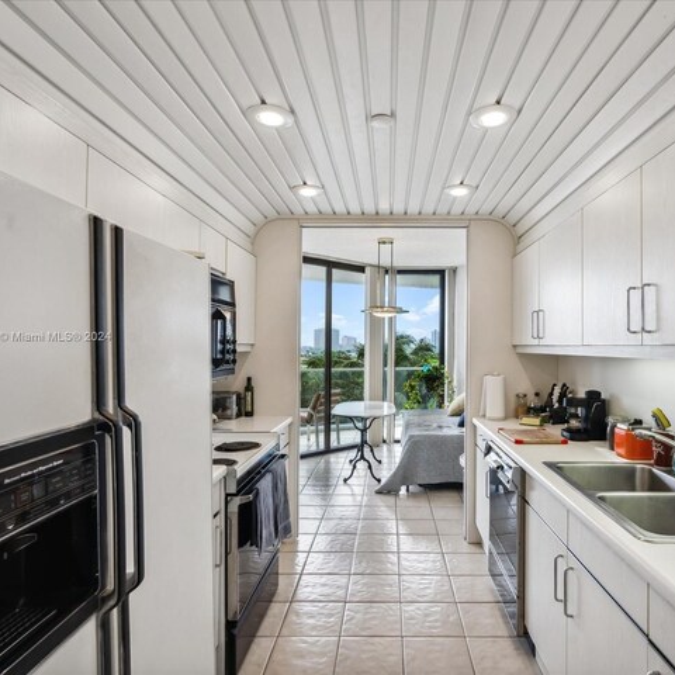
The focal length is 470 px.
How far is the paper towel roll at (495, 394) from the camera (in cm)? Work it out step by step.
Endpoints: (494, 374), (494, 420)
Real size ≈ 33.3 cm
Apparent size = 420 − 374 = 46 px
Distance = focal length × real size ÷ apparent size = 470 × 33.3 ÷ 46 = 340.2 cm
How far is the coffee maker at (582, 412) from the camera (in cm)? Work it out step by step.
Endpoints: (586, 390), (586, 440)
Real size ≈ 29.2 cm
Apparent size = 440 − 390 = 50 px
Distance = focal length × real size ÷ apparent size = 470 × 29.2 ÷ 50 = 274.5 cm
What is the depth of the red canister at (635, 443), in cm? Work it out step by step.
Endpoints: (613, 442), (652, 442)
Real size ≈ 18.3 cm
Apparent size = 652 − 613 = 39 px
Distance = focal length × real size ÷ apparent size = 470 × 18.3 ÷ 39 = 220.5 cm
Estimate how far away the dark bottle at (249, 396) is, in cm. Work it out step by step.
Endpoints: (248, 376), (248, 417)
Real size ≈ 30.6 cm
Apparent size = 417 − 376 = 41 px
Distance = focal length × real size ÷ apparent size = 470 × 30.6 ÷ 41 = 350.8 cm
